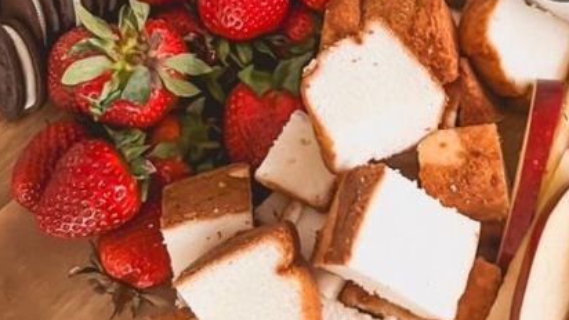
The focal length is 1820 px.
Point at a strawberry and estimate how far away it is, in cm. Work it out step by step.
Position in the image: (131, 69)
Edges: (62, 79), (200, 60)
Apparent span = sqrt((200 - 62)^2 + (79 - 60)^2) = 139 px
Actual span ≈ 4.7 cm
Depth = focal length * actual span / apparent span = 1820 * 4.7 / 139 = 61.5 cm
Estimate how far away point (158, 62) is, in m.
0.621
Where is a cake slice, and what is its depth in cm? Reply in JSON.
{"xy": [258, 308], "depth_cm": 58.2}
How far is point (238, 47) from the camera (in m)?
0.638
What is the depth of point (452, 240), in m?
0.588
